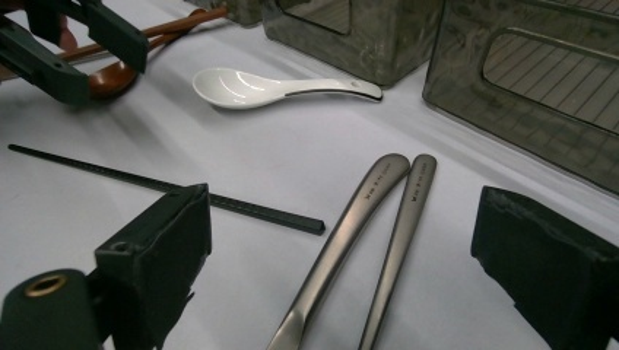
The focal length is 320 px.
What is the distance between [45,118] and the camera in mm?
255

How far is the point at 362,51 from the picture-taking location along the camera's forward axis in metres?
0.22

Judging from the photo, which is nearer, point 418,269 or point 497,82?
point 418,269

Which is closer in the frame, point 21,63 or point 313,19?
point 21,63

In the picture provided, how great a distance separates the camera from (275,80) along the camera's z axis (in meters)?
0.23

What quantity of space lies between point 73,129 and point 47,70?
9.9 centimetres

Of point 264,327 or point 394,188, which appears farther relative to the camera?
point 394,188

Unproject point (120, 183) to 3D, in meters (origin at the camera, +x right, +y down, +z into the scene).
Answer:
(-0.118, 0.005, 0.197)

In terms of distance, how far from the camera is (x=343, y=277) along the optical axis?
14.3 centimetres

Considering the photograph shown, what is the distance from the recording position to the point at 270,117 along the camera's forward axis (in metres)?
0.22

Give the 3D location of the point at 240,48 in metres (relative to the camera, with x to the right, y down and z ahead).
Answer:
(-0.064, -0.118, 0.297)

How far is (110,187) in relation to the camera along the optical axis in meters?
0.20

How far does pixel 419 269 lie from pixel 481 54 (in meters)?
0.12

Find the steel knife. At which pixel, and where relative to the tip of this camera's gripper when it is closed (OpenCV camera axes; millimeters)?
(343,234), offset (8, 22, 41)

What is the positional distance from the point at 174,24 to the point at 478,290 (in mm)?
341

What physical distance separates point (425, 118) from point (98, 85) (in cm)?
25.4

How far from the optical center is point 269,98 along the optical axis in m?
0.22

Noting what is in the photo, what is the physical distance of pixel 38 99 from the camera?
0.28m
